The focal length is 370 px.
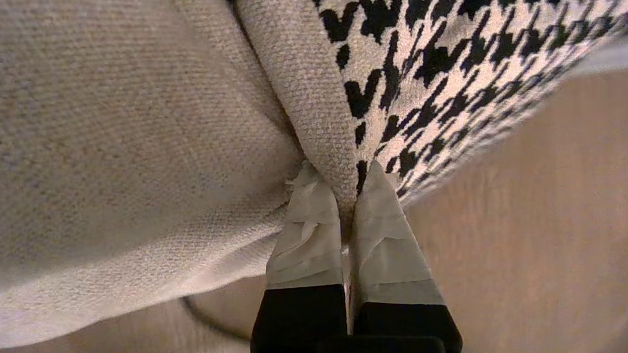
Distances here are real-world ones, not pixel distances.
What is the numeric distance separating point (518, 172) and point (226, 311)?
70.2cm

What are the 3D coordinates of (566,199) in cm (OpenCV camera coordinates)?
(65.1, 5.9, 95.9)

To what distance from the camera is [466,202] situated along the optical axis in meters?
0.753

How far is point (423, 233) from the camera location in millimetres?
694

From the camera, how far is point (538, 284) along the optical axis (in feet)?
2.841

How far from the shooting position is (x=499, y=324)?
2.671ft

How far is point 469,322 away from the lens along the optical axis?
2.568 feet

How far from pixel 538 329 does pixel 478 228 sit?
0.986ft

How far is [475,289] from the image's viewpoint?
2.576ft

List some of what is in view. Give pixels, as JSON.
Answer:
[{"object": "cream strip", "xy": [111, 142]}]

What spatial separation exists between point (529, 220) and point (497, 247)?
13.4cm

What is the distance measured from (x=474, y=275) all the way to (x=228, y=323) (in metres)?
0.536

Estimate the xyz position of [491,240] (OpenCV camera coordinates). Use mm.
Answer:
(382, 139, 802)

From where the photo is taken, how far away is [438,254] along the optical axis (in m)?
0.720

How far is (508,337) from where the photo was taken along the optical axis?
0.812 meters
